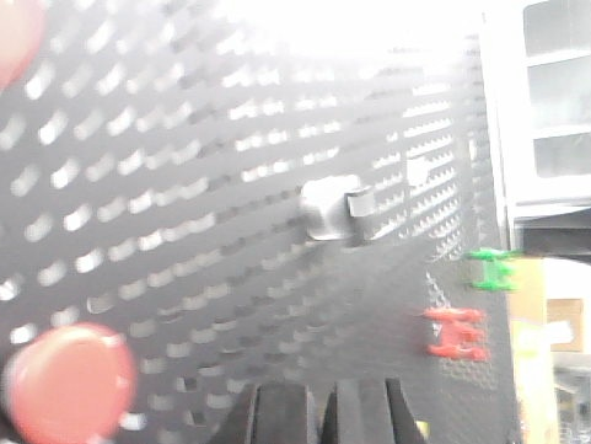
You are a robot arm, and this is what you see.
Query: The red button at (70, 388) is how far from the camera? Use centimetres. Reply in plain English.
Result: From where the picture was taken, the red button at (70, 388) is about 18.2cm away.
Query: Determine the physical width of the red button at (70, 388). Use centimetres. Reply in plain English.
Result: The red button at (70, 388) is approximately 3.9cm in width.
